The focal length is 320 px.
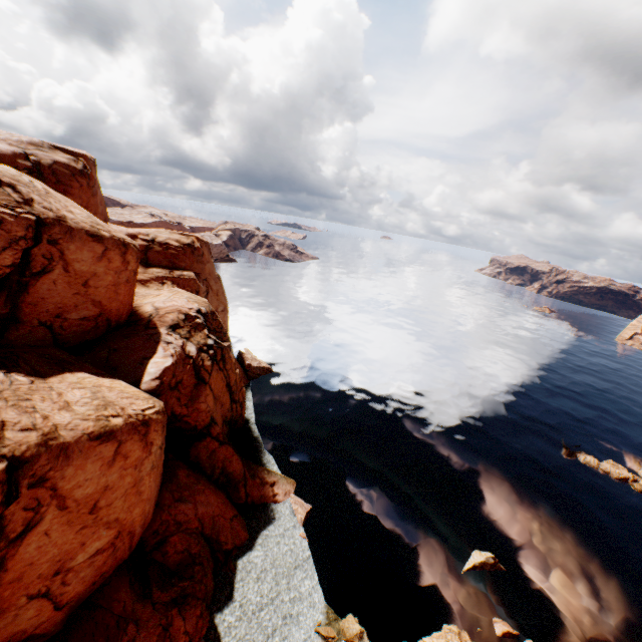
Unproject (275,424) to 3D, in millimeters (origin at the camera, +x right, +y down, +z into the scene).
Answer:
(-5870, 13352, 41281)

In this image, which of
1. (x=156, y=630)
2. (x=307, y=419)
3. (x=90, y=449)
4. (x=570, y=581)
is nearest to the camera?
(x=90, y=449)

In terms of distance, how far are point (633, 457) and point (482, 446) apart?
24160mm

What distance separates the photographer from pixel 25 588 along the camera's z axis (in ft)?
48.9

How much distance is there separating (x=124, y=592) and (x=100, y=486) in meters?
6.87

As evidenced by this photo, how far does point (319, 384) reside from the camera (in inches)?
2052

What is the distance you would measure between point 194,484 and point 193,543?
4.14 m

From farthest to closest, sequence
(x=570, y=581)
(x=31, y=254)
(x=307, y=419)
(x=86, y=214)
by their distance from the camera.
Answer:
(x=307, y=419) → (x=570, y=581) → (x=86, y=214) → (x=31, y=254)

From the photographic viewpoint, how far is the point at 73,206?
2594 centimetres

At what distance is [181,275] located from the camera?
44.3m

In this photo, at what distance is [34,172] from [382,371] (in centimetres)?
5305

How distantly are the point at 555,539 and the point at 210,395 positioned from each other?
36714 mm

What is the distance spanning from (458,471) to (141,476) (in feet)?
114

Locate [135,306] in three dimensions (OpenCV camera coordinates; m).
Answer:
(-18.21, -1.43, 31.58)

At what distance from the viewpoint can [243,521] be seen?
87.1 feet

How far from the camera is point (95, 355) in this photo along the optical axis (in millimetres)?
25000

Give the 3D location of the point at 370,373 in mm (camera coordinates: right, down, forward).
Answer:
(9040, 9587, 58438)

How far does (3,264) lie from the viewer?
1953 centimetres

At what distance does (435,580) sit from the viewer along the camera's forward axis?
87.0 ft

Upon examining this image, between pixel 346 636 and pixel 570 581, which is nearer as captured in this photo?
pixel 346 636

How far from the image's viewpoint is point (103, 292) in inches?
1026

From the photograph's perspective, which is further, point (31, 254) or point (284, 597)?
point (284, 597)

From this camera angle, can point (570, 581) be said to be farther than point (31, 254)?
Yes
